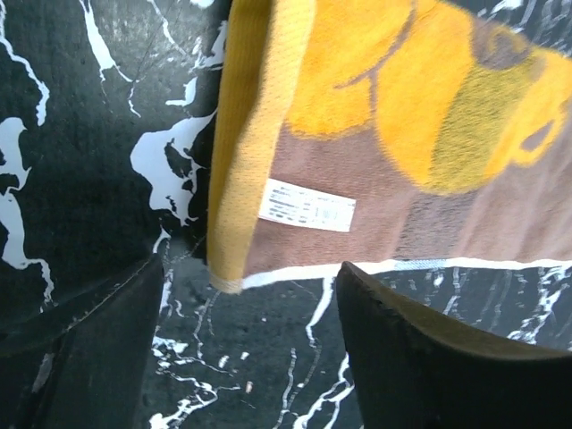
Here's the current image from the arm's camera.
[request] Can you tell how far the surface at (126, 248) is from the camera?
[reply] 0.144 metres.
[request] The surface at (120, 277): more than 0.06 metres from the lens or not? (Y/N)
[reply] Y.
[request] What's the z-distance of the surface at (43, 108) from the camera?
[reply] 0.114 metres.
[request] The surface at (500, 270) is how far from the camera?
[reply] 0.296 metres.
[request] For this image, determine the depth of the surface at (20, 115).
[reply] 0.111 metres.
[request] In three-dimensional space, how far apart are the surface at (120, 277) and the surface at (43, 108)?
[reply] 0.058 metres.
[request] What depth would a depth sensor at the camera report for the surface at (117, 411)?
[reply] 0.098 metres.
